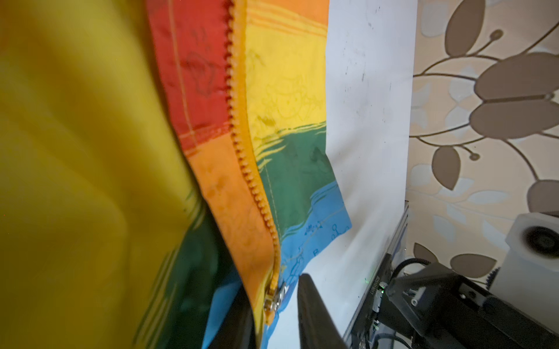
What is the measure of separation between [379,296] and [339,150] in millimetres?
305

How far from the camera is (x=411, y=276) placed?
0.579 feet

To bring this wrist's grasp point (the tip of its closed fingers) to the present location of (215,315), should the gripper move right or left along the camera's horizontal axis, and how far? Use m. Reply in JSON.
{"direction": "left", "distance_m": 0.028}

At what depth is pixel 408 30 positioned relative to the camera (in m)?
0.358

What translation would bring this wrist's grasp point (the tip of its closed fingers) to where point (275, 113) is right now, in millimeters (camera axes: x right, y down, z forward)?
(-1, -80, 5)

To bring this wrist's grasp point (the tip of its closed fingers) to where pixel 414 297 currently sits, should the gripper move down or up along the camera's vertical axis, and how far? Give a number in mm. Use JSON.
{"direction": "down", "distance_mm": 57}

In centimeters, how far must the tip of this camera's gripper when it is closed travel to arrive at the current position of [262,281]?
0.8

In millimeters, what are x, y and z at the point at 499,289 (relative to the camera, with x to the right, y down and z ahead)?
(196, 97, 174)

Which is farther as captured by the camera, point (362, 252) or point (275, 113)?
point (362, 252)

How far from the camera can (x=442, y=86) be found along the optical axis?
45.4 centimetres

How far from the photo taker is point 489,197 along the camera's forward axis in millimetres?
463

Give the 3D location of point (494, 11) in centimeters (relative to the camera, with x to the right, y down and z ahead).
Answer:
(41.0, -29.1, 37.2)

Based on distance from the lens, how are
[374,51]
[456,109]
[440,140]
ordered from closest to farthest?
[374,51], [456,109], [440,140]

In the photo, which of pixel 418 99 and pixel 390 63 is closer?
pixel 390 63

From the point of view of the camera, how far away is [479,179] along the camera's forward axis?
1.523 ft

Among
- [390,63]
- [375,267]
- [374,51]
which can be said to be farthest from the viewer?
[375,267]

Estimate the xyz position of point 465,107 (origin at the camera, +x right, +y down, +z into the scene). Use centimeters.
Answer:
(42.1, -14.3, 44.1)

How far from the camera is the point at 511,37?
36.9 cm

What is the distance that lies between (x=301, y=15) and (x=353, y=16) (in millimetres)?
147

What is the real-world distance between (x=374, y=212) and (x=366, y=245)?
5.4cm

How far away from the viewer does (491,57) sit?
0.393m

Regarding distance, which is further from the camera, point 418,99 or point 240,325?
point 418,99

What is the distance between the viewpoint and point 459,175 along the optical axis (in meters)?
0.488

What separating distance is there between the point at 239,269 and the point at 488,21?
608 millimetres

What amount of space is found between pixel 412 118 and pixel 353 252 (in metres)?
0.415

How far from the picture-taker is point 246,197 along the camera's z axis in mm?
90

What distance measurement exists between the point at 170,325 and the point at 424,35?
63.3 centimetres
